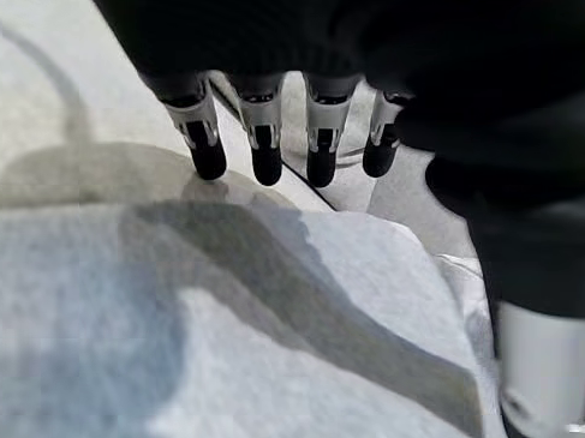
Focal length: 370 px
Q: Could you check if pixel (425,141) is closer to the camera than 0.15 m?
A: yes
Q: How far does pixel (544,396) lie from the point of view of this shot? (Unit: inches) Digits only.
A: 2.4
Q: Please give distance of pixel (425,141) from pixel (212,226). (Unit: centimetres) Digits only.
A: 8.4
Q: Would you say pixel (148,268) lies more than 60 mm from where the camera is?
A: yes
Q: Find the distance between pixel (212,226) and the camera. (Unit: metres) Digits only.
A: 0.128
